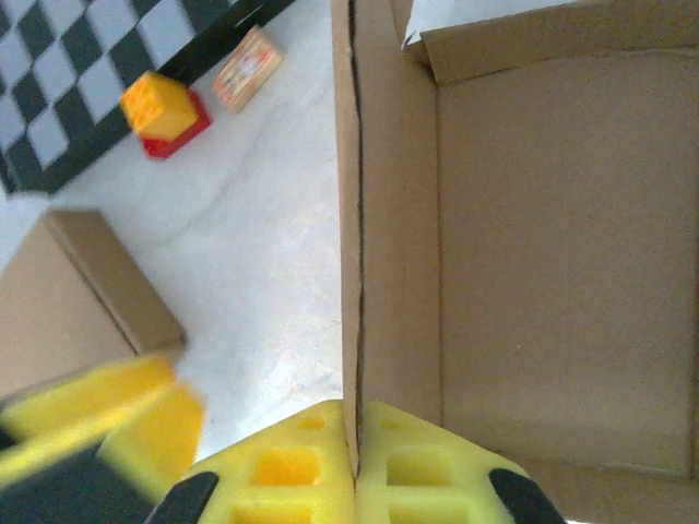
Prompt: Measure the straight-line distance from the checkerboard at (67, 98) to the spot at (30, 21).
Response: 7.5 cm.

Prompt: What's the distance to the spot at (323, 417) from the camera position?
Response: 8.2 cm.

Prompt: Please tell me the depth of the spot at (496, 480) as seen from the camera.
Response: 6.1 cm.

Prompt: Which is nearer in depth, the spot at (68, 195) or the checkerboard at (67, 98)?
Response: The checkerboard at (67, 98).

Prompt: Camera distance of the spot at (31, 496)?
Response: 11.2 cm.

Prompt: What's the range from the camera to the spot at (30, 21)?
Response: 37.0 cm.

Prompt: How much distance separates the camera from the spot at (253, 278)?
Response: 37.3 cm.

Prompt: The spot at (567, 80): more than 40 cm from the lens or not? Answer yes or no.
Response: No.

